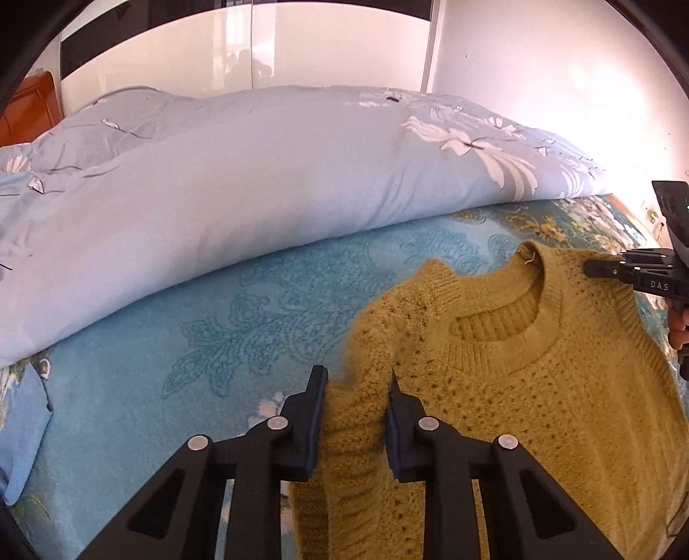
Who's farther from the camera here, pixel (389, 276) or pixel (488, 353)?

pixel (389, 276)

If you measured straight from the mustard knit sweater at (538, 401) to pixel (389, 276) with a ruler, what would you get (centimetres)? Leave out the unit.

15.5

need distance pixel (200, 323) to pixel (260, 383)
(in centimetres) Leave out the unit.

7.3

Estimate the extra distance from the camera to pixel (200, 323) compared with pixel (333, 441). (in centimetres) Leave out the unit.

9.4

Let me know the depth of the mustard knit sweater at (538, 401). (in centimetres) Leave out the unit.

13.8

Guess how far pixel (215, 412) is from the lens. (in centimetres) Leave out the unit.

14.7

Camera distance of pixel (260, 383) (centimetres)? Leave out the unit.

16.2

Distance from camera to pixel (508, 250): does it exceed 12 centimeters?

Yes.

